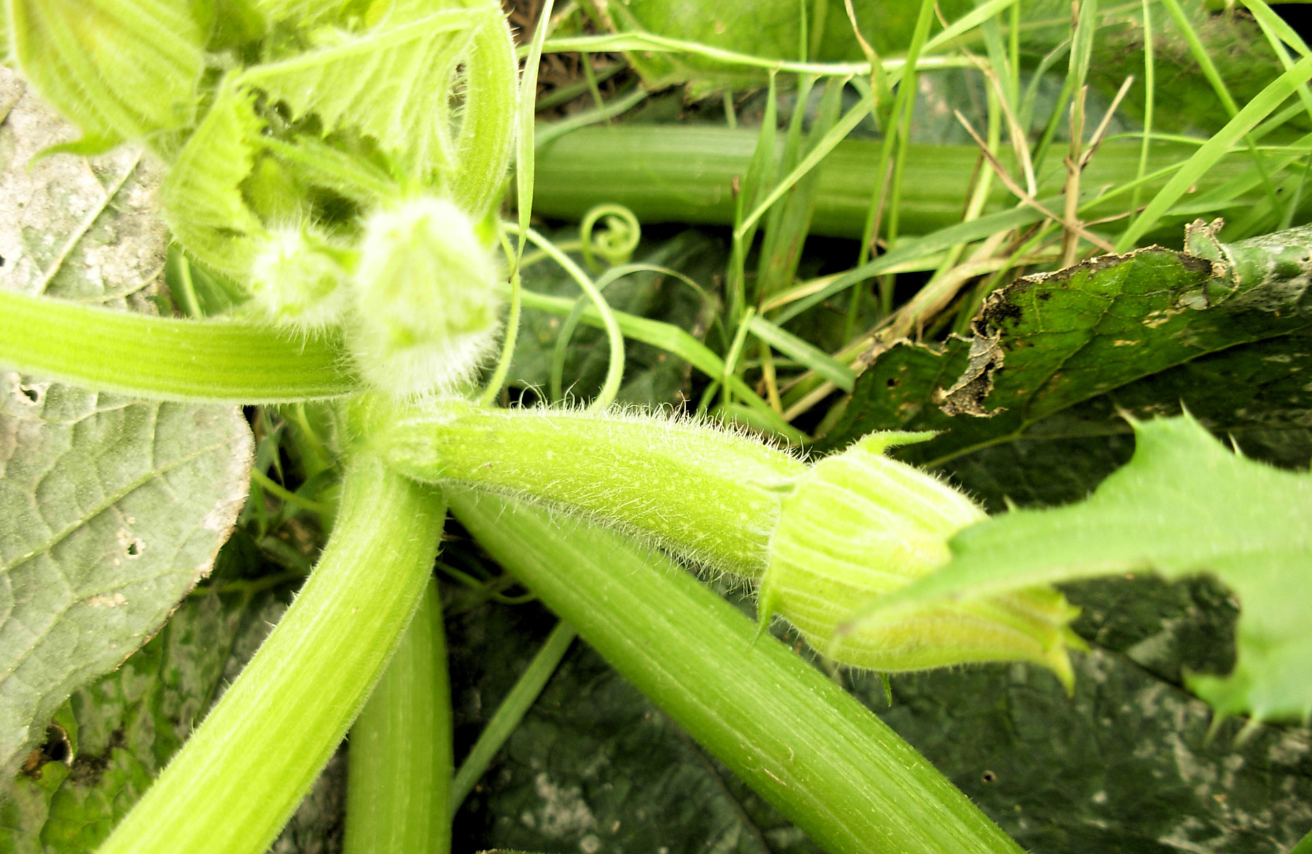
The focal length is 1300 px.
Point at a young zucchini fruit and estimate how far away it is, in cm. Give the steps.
Position in the image: (754, 521)
Endpoints: (380, 421), (1079, 642)
Span in the image = √((1079 − 380)² + (642 − 421)²) = 733 px
Physical span ≈ 11.9 cm
Distance = focal length × physical span / span in the image = 1300 × 11.9 / 733 = 21.1 cm
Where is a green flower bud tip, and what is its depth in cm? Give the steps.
Position in the image: (882, 556)
Endpoints: (782, 506), (1071, 672)
Span in the image = √((1071 − 782)² + (672 − 506)²) = 333 px
Physical span ≈ 4.8 cm
Distance = focal length × physical span / span in the image = 1300 × 4.8 / 333 = 18.7 cm
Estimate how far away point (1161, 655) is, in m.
0.29
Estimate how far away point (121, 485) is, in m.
0.25
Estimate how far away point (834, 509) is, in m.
0.20
